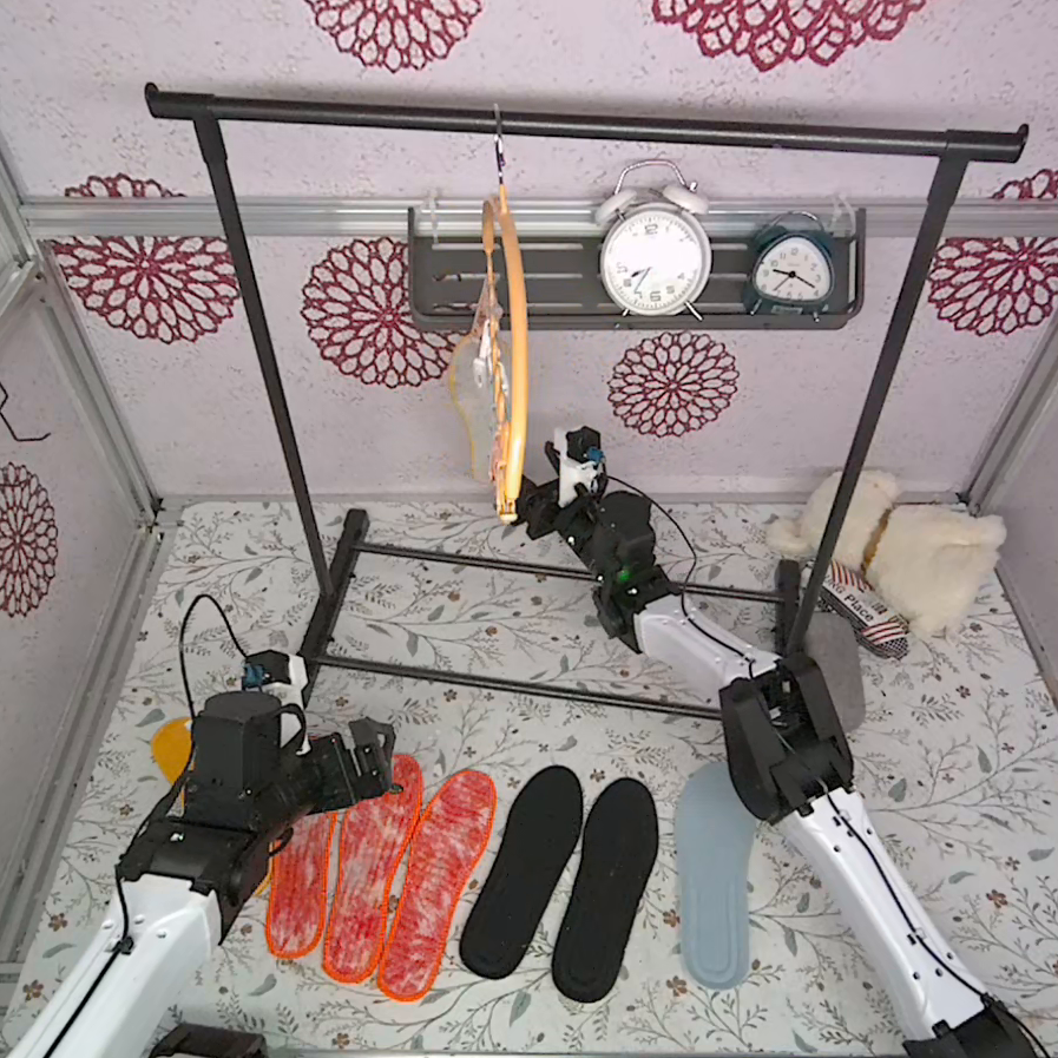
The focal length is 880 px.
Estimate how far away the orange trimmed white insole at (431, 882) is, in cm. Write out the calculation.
Endpoints: (390, 997), (472, 768)
Physical span: about 24.0 cm
Apparent span = sqrt((472 - 390)^2 + (997 - 768)^2) = 243 px
Depth = focal length * physical span / apparent span = 880 * 24.0 / 243 = 86.9 cm
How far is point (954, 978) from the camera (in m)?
0.689
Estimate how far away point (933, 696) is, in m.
1.037
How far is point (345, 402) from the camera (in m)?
1.162
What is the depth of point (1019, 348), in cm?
109.9
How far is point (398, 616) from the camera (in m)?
1.112
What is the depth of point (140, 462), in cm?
122.1
